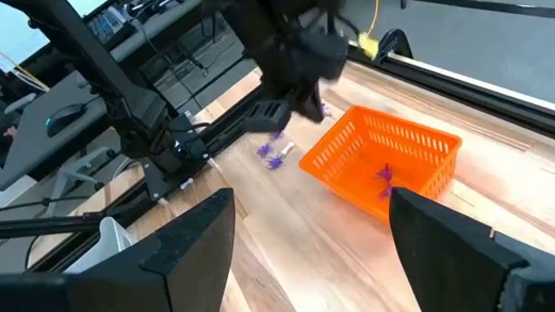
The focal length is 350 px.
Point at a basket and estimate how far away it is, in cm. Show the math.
Pixel: (374, 138)
Edge pixels: (331, 128), (441, 191)
Size in the image = √((441 - 331)² + (191 - 128)²) = 127 px
Actual size ≈ 15.0 cm
Distance from the camera = focal length · actual size / size in the image = 350 · 15.0 / 127 = 41.3 cm
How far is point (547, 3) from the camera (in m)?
1.700
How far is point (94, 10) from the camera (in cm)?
262.4
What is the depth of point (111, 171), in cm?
268.2
